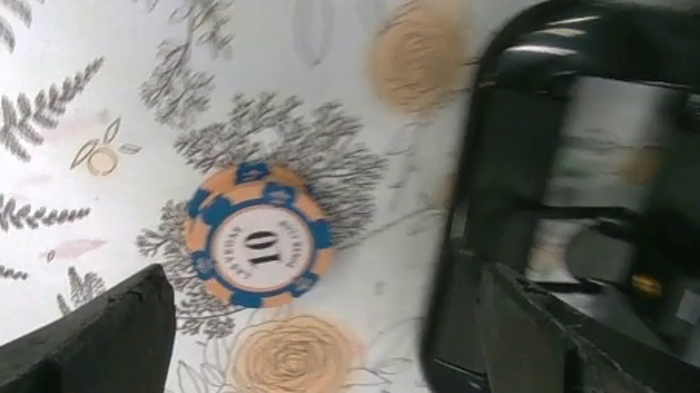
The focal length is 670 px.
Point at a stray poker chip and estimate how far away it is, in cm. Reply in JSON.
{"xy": [261, 247], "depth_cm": 18.9}
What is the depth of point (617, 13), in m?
0.157
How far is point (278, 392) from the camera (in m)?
0.224
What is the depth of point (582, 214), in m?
0.182
